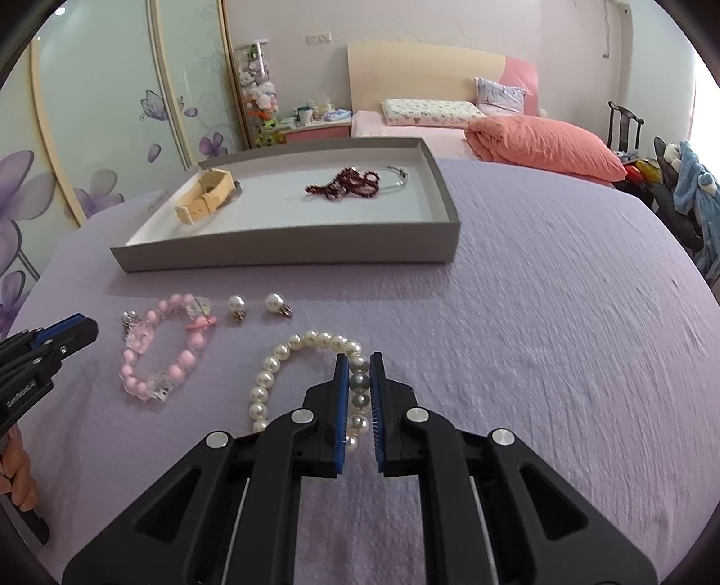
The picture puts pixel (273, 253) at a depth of seven inches.
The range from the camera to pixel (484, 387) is five inches.
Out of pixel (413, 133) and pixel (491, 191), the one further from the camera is pixel (413, 133).
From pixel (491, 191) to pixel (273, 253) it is nine inches.
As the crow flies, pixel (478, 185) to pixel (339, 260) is eight inches.
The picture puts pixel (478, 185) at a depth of eleven inches.
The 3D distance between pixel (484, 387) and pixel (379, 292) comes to three inches.
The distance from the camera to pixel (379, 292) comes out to seven inches.
